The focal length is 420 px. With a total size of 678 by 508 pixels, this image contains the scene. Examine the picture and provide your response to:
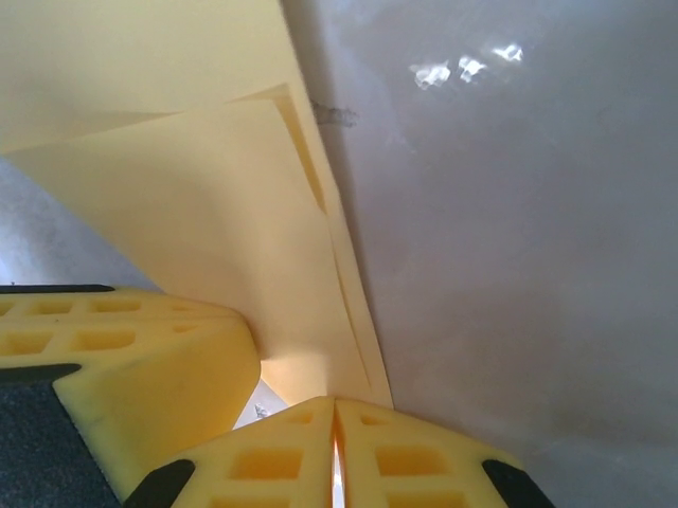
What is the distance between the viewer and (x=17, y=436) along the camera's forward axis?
6.1 centimetres

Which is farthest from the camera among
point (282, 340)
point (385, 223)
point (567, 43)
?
point (282, 340)

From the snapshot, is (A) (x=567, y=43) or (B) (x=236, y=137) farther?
(B) (x=236, y=137)

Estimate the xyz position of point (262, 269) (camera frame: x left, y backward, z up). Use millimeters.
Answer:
(16, -84, -2)

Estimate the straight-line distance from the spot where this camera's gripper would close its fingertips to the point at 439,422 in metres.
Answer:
0.024

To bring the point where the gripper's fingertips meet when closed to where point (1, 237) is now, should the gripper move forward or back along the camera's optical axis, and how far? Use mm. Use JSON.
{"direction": "forward", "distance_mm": 57}

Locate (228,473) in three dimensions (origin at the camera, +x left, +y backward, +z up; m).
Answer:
(0.016, -0.061, -0.032)

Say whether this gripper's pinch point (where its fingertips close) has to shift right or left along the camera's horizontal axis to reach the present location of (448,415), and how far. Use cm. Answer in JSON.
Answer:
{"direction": "right", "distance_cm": 1.9}

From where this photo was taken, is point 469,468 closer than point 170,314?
Yes

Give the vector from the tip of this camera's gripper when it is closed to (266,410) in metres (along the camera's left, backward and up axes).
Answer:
(0.019, -0.014, -0.004)

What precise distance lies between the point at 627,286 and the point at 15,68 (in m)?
0.131

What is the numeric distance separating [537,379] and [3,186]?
0.159 metres

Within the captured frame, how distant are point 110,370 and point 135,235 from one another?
0.148 ft

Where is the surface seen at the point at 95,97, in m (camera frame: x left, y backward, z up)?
(0.052, -0.088, 0.034)

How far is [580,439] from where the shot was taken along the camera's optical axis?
0.065 m

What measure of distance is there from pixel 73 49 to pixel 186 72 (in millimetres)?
33

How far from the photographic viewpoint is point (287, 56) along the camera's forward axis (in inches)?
2.43

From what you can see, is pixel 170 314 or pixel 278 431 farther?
pixel 170 314

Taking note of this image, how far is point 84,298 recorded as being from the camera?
0.100 m

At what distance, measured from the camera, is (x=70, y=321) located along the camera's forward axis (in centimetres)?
8.8

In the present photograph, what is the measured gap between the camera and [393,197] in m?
0.064

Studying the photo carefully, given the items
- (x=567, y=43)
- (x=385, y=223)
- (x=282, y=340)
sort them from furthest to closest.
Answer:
(x=282, y=340) → (x=385, y=223) → (x=567, y=43)

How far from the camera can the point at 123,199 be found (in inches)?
3.89

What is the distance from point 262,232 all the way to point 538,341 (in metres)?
0.051

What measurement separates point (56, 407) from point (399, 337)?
0.055 m

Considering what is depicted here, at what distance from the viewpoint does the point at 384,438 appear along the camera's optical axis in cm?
7.0

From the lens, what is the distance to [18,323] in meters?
0.084
